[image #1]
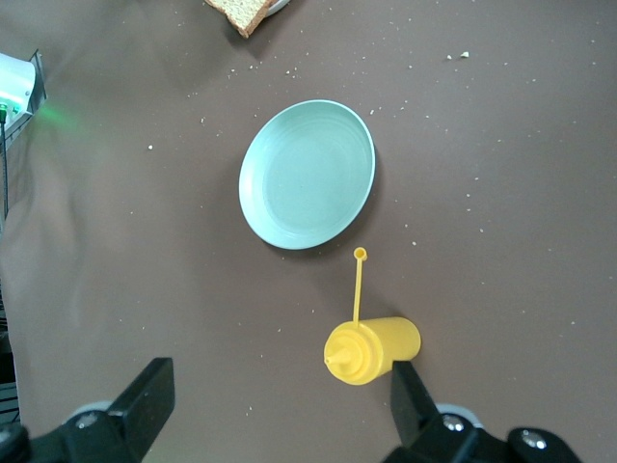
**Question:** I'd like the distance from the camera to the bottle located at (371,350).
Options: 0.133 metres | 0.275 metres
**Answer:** 0.275 metres

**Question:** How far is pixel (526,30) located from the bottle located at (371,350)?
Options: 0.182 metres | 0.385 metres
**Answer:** 0.385 metres

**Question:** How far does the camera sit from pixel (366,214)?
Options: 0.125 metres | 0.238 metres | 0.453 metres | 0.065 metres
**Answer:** 0.453 metres

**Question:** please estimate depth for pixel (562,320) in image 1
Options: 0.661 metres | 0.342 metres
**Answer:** 0.342 metres

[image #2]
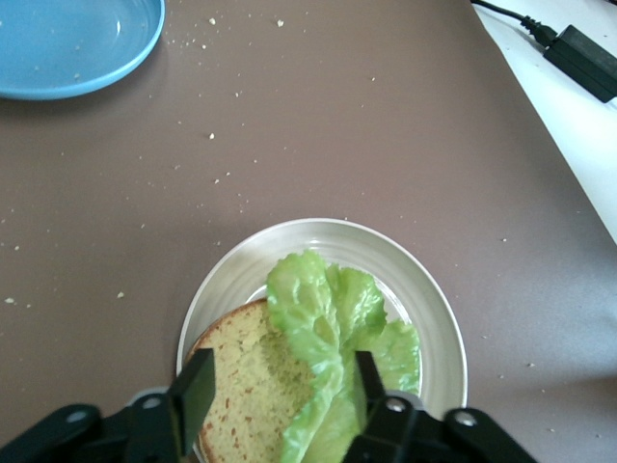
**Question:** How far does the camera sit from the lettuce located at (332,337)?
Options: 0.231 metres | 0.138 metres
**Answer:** 0.231 metres

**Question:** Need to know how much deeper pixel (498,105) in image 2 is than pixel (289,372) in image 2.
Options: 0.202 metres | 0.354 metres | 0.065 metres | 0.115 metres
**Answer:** 0.202 metres

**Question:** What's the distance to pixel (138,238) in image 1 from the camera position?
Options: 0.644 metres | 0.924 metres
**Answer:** 0.644 metres

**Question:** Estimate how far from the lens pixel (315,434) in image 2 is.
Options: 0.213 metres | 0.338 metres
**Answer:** 0.213 metres

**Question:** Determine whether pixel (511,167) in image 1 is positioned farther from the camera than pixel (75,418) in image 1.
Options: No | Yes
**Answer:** Yes

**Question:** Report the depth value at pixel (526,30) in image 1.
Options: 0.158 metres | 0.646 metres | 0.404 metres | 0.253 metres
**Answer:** 0.404 metres

